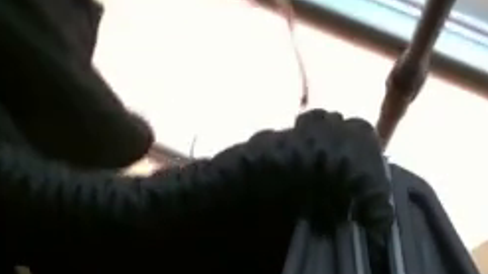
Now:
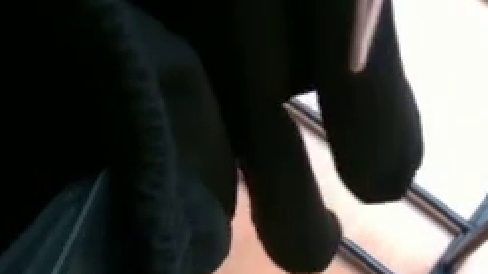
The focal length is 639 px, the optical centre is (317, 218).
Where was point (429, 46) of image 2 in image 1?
[267, 73]
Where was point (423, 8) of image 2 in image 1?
[254, 42]
